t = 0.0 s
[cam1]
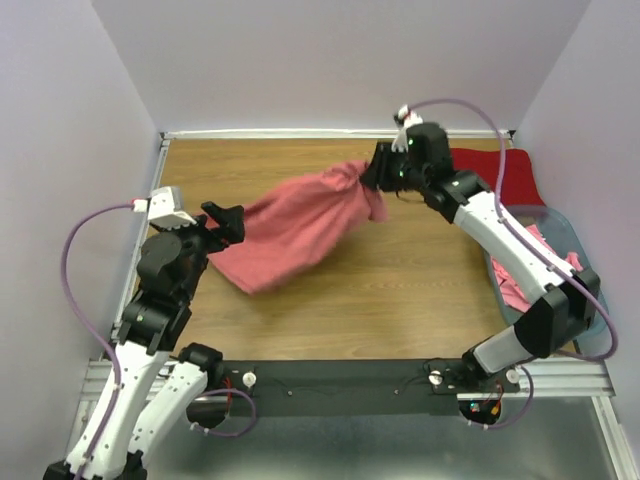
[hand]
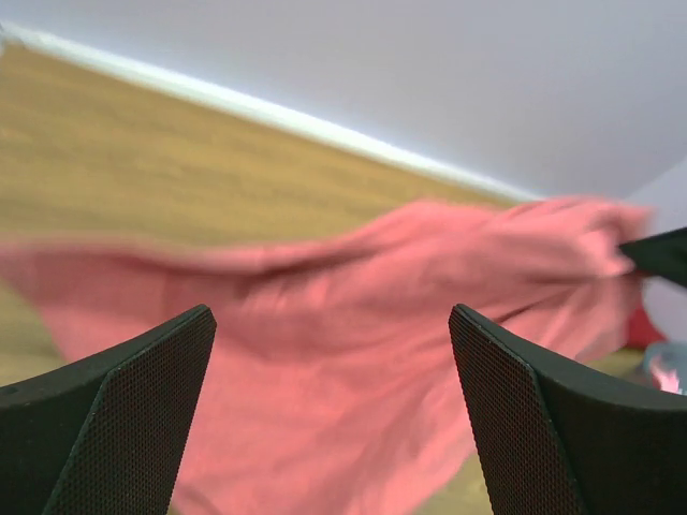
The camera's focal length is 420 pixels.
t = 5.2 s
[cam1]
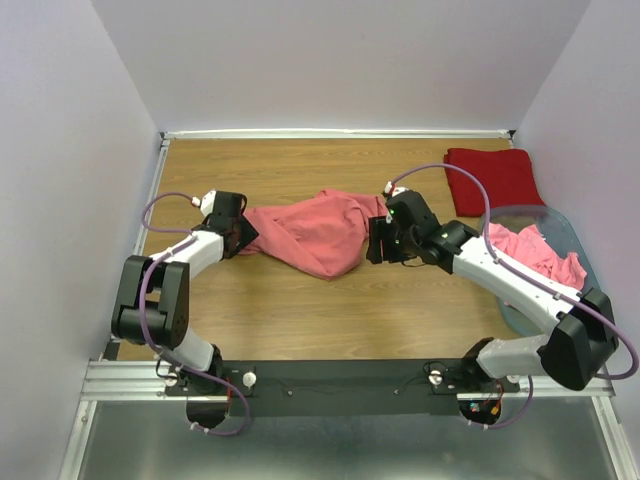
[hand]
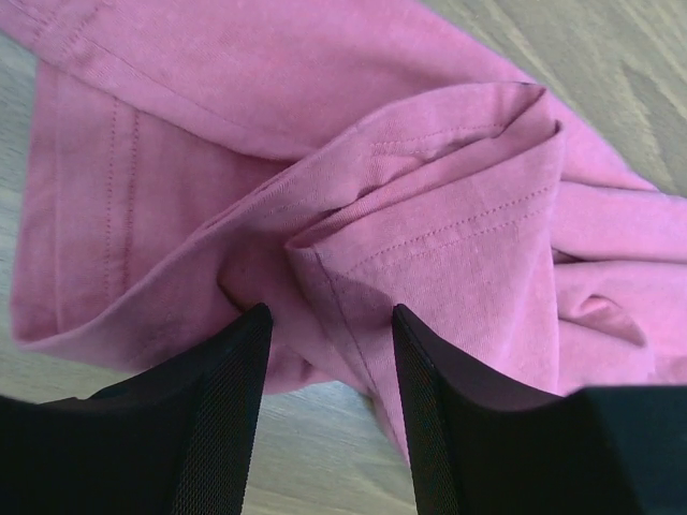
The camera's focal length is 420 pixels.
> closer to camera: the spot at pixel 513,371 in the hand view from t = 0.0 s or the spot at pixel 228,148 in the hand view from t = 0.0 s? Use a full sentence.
The spot at pixel 513,371 in the hand view from t = 0.0 s is closer to the camera.
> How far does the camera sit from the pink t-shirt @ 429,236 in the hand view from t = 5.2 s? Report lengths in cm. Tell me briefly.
Its depth is about 14.7 cm.
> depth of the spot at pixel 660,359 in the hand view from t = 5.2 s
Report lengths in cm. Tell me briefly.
Roughly 22.2 cm.
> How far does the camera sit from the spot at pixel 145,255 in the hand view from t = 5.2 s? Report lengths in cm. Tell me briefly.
Somewhere near 14.1 cm.
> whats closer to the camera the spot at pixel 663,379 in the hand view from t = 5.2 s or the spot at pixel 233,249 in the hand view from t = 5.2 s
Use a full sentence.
The spot at pixel 233,249 in the hand view from t = 5.2 s is in front.
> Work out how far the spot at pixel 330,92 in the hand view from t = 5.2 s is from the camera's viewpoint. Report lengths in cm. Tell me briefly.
It's about 14.5 cm away.
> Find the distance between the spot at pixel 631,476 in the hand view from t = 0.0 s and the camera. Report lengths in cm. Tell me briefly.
It's roughly 5.8 cm from the lens.
